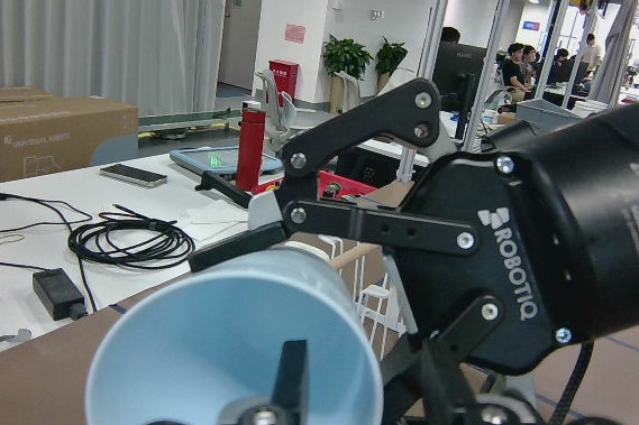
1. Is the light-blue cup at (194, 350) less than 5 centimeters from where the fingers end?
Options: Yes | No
No
